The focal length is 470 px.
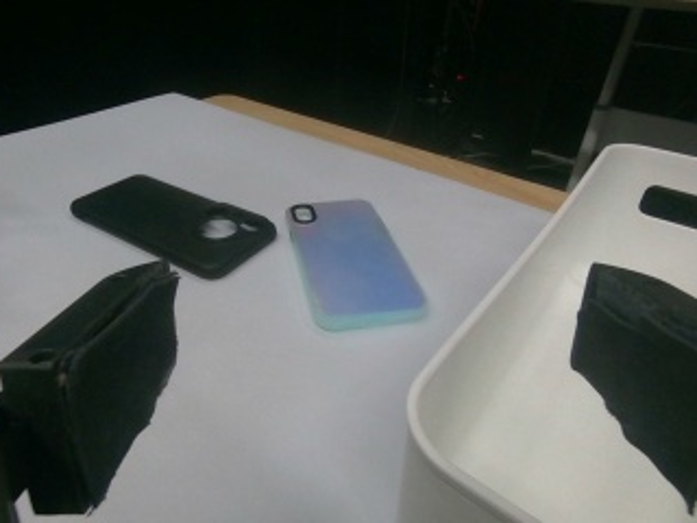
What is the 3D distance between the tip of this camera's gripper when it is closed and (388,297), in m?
0.200

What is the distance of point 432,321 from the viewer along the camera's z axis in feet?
0.987

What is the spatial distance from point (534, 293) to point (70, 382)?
0.756 feet

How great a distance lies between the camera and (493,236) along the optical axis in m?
0.390

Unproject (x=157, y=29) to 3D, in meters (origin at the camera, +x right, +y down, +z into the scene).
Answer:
(-0.536, -0.653, 1.295)

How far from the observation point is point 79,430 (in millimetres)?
60

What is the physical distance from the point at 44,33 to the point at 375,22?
2.917 ft

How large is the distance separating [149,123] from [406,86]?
3.806 feet

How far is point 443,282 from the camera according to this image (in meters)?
0.336

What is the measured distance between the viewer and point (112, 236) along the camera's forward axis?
0.357 m

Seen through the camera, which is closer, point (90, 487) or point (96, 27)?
point (90, 487)

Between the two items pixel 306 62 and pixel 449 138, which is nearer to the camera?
pixel 306 62

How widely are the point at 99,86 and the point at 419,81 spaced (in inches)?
39.64

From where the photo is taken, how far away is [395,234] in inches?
15.21

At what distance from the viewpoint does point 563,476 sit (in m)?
0.218

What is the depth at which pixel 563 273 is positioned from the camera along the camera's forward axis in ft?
0.989

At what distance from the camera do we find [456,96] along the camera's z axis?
1.984 metres

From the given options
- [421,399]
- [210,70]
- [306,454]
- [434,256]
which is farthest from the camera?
[210,70]

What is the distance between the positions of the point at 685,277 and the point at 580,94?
5.077ft

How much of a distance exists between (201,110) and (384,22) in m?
1.001

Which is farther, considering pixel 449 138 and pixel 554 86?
pixel 449 138

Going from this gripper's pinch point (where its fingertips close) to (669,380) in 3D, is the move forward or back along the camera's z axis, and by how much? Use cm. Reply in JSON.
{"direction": "back", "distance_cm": 4.3}

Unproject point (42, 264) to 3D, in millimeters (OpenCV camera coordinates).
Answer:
(-217, 2, 323)

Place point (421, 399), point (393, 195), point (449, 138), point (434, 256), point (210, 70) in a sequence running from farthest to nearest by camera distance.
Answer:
point (449, 138) → point (210, 70) → point (393, 195) → point (434, 256) → point (421, 399)

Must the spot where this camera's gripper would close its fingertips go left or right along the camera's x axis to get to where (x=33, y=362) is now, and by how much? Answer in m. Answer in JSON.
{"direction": "left", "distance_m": 0.043}

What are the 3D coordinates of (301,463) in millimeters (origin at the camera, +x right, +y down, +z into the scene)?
(-22, 93, 217)

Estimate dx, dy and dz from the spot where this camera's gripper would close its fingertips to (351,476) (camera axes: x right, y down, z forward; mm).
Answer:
(-2, 89, 100)
